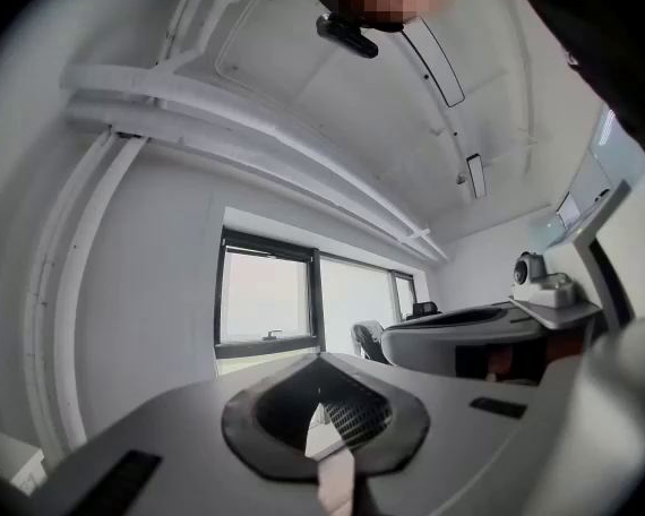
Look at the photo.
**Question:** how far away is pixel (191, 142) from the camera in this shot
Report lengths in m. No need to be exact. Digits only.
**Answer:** 0.7

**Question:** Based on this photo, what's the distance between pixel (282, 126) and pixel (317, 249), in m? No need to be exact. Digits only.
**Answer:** 1.2

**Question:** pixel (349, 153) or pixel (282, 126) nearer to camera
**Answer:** pixel (282, 126)

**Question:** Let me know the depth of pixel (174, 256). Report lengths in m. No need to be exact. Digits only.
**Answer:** 0.7

